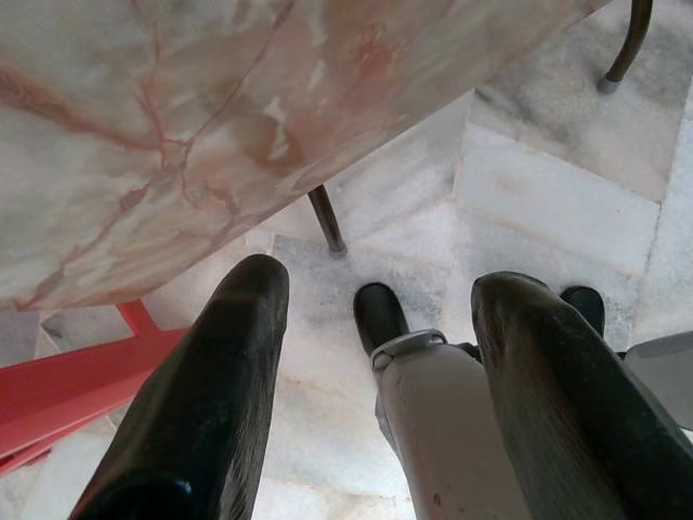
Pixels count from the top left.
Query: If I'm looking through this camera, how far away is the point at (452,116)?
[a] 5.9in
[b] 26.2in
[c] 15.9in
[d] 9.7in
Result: b
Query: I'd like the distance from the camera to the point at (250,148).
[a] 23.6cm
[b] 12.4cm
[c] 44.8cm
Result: a
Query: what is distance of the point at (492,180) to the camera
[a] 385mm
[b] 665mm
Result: b
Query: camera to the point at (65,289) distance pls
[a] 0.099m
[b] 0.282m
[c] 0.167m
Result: b
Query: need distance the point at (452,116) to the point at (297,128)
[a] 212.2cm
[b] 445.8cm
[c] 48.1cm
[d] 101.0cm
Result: c
